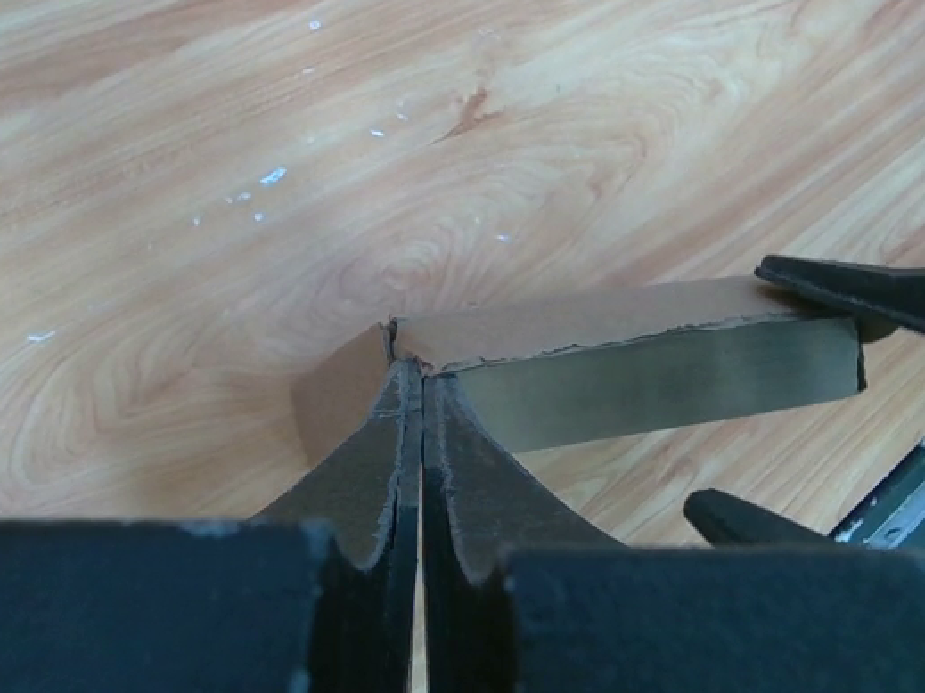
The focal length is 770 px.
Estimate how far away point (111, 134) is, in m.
0.219
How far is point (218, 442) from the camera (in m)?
0.217
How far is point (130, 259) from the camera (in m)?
0.216
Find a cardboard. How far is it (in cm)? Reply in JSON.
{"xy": [601, 364], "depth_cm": 16.4}
